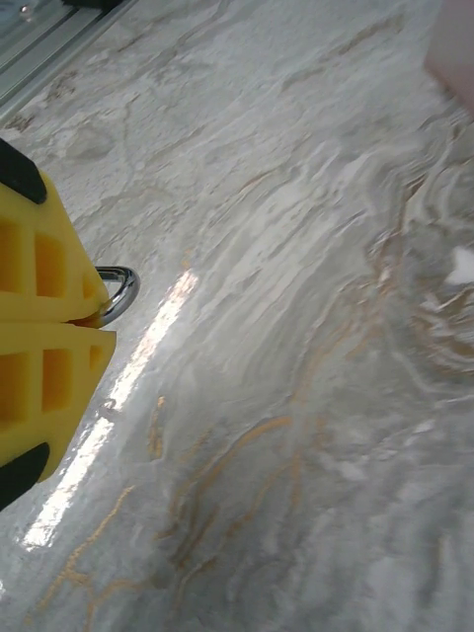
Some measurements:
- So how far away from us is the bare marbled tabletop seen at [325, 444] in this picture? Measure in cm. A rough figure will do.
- Approximately 14 cm.
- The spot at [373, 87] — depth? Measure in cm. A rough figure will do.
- Approximately 24 cm.
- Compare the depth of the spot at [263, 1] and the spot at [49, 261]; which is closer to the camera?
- The spot at [49, 261].
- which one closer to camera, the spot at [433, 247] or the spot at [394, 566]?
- The spot at [394, 566].
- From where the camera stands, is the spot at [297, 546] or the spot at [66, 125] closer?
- The spot at [297, 546].
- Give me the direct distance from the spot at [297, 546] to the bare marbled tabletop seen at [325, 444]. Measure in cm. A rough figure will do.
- Approximately 3 cm.
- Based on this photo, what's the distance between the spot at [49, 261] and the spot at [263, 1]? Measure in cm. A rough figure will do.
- Approximately 34 cm.
